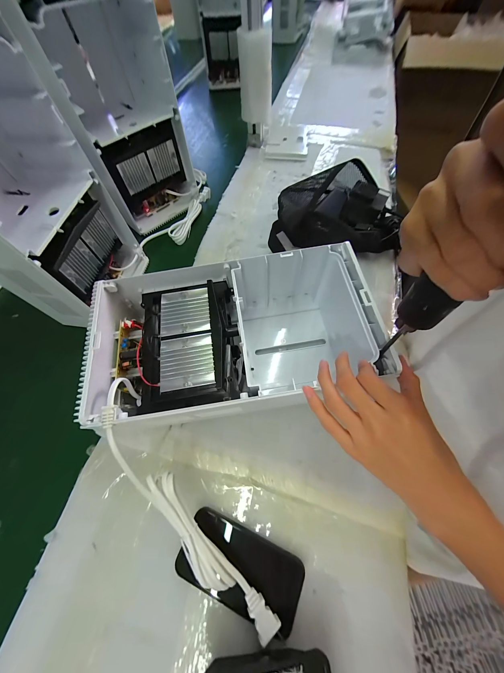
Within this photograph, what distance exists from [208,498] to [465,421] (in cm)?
35.5

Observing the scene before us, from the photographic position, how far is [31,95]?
0.293 meters

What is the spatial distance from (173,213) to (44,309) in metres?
0.397

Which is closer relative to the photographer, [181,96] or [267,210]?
[267,210]

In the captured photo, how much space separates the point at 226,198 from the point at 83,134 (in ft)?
1.055

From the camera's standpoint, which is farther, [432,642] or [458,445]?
[432,642]

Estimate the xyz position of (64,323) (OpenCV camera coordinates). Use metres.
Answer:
(-0.383, -0.027, 0.475)

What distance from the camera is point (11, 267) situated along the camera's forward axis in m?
0.314

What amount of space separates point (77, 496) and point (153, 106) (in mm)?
774

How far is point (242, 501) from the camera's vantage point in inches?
12.68

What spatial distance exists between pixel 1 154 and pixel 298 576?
71.9 cm

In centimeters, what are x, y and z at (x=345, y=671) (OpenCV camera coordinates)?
(10.3, 37.0, 25.8)

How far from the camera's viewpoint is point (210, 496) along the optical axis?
325 millimetres

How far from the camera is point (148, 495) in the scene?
27.0cm

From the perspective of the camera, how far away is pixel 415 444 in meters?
0.192

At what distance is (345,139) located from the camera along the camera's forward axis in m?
0.885

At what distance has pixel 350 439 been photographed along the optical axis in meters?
0.212

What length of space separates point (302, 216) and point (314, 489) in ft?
1.654

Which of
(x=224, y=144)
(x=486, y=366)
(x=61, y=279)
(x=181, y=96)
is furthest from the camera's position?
(x=181, y=96)

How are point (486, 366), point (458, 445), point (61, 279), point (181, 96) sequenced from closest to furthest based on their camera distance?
point (486, 366), point (458, 445), point (61, 279), point (181, 96)

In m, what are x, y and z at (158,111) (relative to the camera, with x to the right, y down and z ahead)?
(-0.214, -0.514, 0.533)

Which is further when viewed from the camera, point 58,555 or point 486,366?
point 58,555

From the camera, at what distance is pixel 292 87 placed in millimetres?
1536
